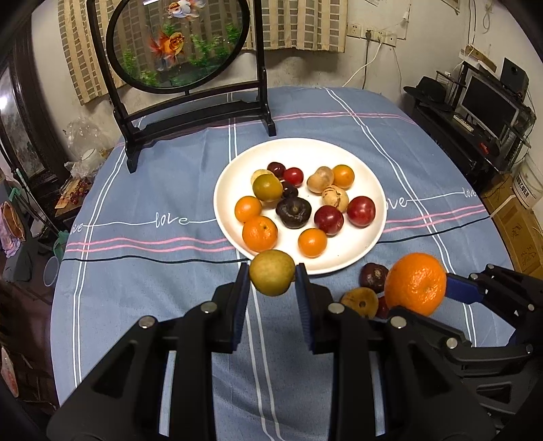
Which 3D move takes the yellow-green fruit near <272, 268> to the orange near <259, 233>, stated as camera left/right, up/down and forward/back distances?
Left by 1.5 cm, then up by 0.6 cm, then forward by 13.8 cm

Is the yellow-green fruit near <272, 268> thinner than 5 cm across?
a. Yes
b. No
a. Yes

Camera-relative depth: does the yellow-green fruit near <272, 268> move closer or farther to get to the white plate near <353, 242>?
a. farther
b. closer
a. farther

